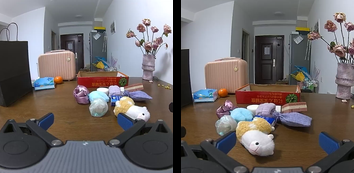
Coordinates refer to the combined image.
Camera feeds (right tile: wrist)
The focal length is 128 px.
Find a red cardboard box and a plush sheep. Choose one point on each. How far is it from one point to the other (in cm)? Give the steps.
Red cardboard box: pixel (268, 94), depth: about 60.9 cm
Plush sheep: pixel (255, 138), depth: about 26.8 cm
Offset across the image: about 11.5 cm
Depth offset = 60.9 - 26.8 = 34.1 cm
Straight-line distance = sqrt(offset across the image^2 + depth offset^2) = sqrt(11.5^2 + 34.1^2) = 36.0 cm
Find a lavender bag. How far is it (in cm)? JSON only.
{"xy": [294, 119], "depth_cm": 38.5}
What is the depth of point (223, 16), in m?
2.465
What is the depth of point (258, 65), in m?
4.974
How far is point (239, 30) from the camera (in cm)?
311.1
